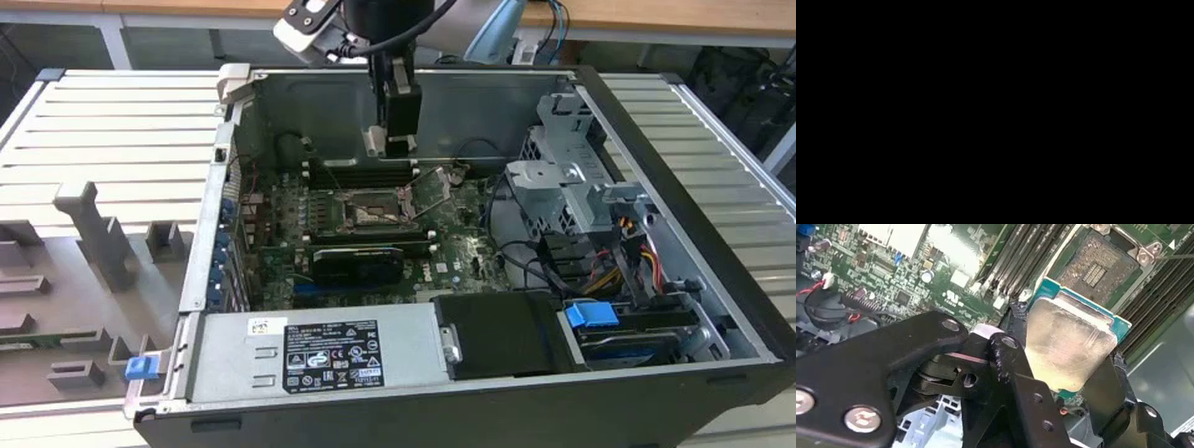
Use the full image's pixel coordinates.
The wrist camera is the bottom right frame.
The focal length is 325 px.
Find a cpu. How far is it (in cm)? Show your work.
Location: (1068, 335)
Edge pixels: (1026, 320), (1100, 361)
Apparent size = √((1100 − 1026)² + (361 − 320)²) = 85 px
True size ≈ 4.0 cm
Depth = focal length × true size / apparent size = 325 × 4.0 / 85 = 15.3 cm
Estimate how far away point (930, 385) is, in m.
0.10
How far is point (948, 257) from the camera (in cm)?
27.2
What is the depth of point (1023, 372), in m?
0.10
